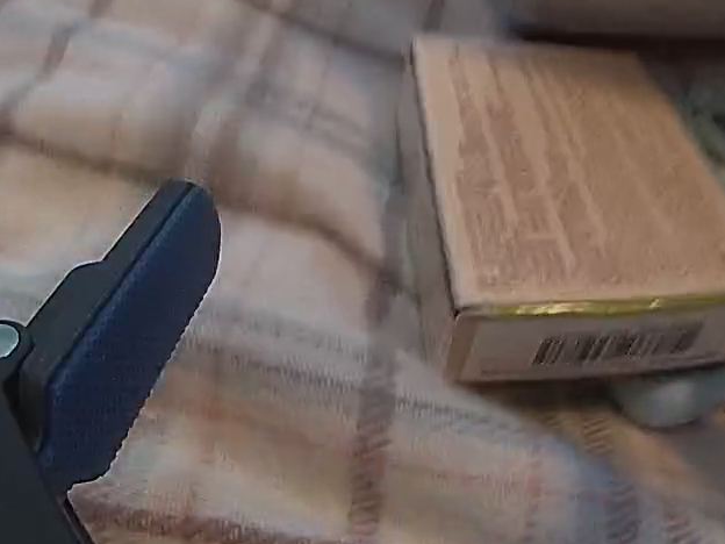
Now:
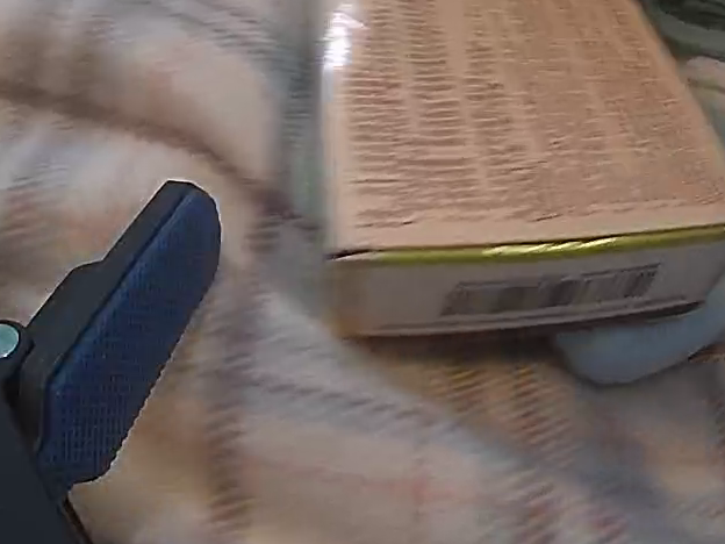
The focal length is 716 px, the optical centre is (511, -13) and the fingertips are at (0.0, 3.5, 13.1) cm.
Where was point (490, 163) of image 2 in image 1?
[571, 243]
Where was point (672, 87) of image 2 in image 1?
[707, 186]
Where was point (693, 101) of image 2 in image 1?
[724, 196]
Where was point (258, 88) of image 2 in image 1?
[366, 184]
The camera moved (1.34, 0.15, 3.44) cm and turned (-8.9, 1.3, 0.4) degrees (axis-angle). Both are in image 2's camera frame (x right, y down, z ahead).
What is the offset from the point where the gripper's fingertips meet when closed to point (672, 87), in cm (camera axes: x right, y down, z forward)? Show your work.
Match in image 1: (707, 186)
Lens distortion: too large to triangulate
Depth by eye ≈ 14.4 cm
Right of the camera = (x - centre x) × depth / focal length = (672 - 511) × 14.4 / 716 = 3.2 cm
Down from the camera = (y - centre y) × depth / focal length = (87 - (-13)) × 14.4 / 716 = 2.0 cm
Offset = (right, down, depth) - fingertips = (3.2, 2.0, 14.4) - (0.0, 3.5, 13.1) = (3.2, -1.5, 1.3) cm
Between the fingers? no
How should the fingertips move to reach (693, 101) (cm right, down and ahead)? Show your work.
Match in image 1: (724, 196)
Lens distortion: too large to triangulate
Depth by eye ≈ 14.2 cm
Right of the camera = (x - centre x) × depth / focal length = (693 - 511) × 14.2 / 716 = 3.6 cm
Down from the camera = (y - centre y) × depth / focal length = (101 - (-13)) × 14.2 / 716 = 2.3 cm
Offset = (right, down, depth) - fingertips = (3.6, 2.3, 14.2) - (0.0, 3.5, 13.1) = (3.6, -1.2, 1.1) cm
Between the fingers? maybe
